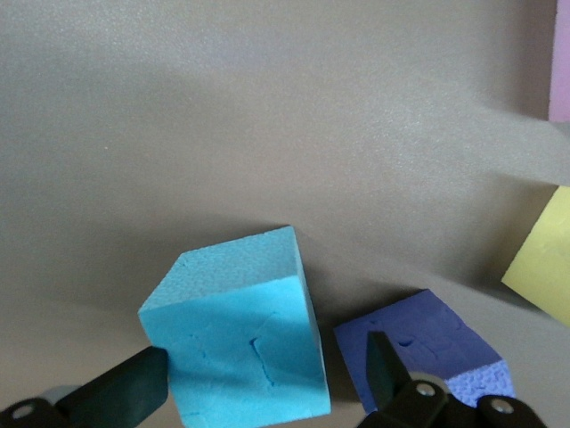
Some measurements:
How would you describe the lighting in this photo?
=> Dim and soft, with shadows
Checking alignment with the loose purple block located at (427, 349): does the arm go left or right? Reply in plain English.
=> Relative to my fingers, the loose purple block located at (427, 349) is on my right.
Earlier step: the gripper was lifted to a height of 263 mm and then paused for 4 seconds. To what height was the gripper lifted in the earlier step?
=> The gripper was lifted to 263 mm.
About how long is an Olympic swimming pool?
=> 50 metres
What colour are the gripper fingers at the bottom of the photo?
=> Black
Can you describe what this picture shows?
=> A gripper's dark fingers are at the bottom of the view, near light blue and dark blue-purple blocks on a plain grey surface, with yellow and pinkish-purple blocks partly visible at the right edge.
